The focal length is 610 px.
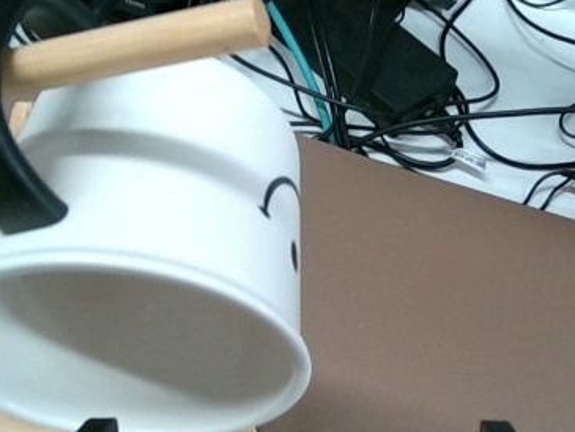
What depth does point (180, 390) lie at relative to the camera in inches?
7.50

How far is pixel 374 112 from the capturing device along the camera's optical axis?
0.519m

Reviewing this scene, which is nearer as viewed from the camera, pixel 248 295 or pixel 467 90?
pixel 248 295

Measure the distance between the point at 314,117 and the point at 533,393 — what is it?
0.293 metres

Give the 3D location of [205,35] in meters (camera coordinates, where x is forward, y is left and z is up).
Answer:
(0.117, 0.015, 0.034)

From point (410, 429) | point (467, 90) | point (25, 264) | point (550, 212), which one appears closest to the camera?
point (25, 264)

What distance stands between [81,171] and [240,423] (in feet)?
0.294

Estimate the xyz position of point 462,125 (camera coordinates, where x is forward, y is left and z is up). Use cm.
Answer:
(56.1, -16.4, 8.5)

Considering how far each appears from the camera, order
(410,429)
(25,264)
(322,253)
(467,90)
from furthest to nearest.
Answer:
(467,90) > (322,253) > (410,429) > (25,264)

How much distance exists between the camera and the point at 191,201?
0.145m

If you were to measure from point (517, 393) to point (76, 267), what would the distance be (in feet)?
1.221

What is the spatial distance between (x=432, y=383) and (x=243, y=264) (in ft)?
1.041

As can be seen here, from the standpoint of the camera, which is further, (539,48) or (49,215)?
(539,48)

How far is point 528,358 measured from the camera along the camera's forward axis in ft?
1.419

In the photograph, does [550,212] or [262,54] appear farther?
[262,54]

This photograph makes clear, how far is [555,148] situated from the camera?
1.813 feet

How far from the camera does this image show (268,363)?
0.551 feet

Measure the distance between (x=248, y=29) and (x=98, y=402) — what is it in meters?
0.130

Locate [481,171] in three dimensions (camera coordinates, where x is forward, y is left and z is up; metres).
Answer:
(0.520, -0.169, 0.039)

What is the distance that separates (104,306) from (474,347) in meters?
0.321

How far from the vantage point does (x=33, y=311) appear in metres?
0.178

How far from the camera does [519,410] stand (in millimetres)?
412

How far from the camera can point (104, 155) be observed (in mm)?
148
